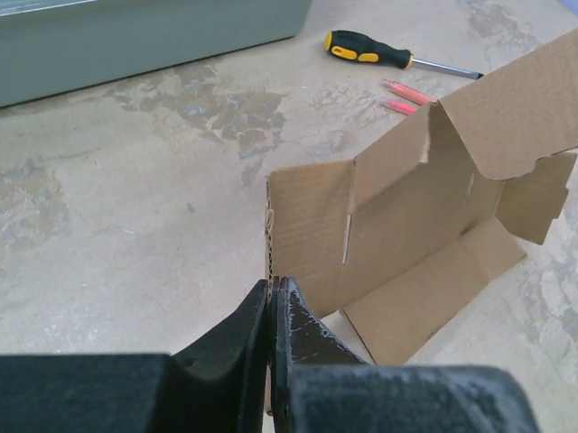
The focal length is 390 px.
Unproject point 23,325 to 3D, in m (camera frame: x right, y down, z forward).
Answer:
(-0.192, 0.079, 0.282)

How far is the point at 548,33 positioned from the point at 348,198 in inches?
21.14

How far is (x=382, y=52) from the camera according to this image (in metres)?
0.434

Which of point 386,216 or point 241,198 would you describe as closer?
point 386,216

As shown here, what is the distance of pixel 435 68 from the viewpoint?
1.514ft

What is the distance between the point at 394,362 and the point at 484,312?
10.8 cm

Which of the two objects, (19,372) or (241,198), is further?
(241,198)

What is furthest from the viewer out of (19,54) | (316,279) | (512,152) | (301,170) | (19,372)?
(19,54)

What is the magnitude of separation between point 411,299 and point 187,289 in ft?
0.569

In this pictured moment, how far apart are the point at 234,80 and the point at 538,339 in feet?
1.256

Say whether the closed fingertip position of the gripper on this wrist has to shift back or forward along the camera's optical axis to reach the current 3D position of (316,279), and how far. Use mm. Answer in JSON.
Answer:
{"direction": "forward", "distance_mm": 63}

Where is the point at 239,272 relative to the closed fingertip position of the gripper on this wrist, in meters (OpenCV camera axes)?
(-0.036, 0.021, 0.174)

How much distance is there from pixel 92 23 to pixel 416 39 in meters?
0.367

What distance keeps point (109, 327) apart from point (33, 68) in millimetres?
224

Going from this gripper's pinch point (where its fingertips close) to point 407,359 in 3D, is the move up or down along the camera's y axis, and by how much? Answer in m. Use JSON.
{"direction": "down", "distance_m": 0.085}

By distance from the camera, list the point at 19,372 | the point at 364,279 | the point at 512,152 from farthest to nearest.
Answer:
the point at 364,279
the point at 512,152
the point at 19,372

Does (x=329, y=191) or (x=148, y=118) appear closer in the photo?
(x=329, y=191)

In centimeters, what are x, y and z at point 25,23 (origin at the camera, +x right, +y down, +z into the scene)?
(-19.0, -14.0, 28.3)

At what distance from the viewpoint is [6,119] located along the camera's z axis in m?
0.352

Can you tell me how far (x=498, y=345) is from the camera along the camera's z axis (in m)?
0.326

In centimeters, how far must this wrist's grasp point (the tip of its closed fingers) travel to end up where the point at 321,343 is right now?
6.3

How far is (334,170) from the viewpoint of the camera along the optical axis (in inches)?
7.20

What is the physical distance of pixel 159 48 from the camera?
368mm

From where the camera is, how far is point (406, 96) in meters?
0.432

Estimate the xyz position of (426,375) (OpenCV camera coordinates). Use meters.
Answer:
(0.012, 0.014, 0.033)

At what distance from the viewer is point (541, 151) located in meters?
0.132

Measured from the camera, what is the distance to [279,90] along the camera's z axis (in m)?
0.413
